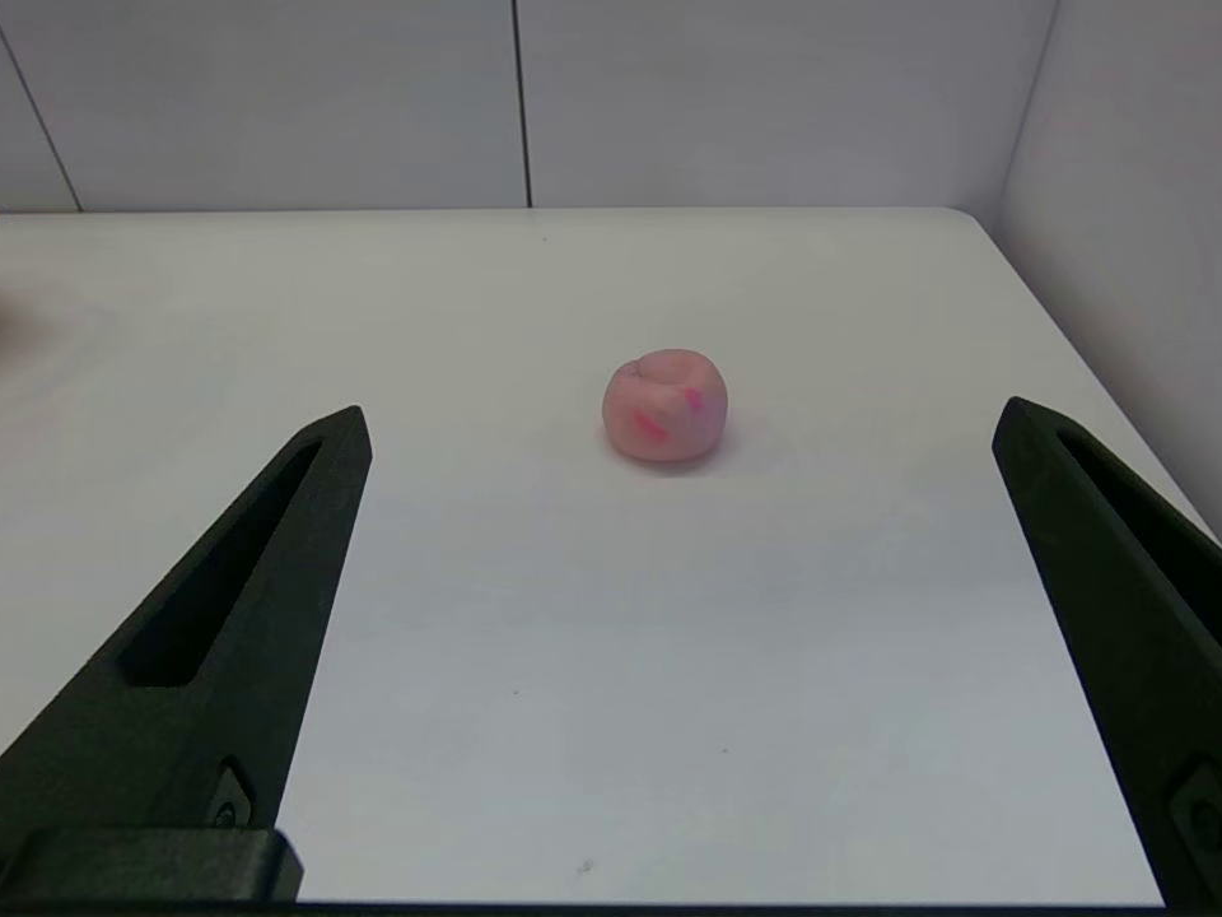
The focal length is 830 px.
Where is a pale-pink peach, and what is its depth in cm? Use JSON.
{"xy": [668, 390], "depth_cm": 39.2}
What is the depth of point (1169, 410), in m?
0.45
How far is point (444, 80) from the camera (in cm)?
61.4
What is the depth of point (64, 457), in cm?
43.5
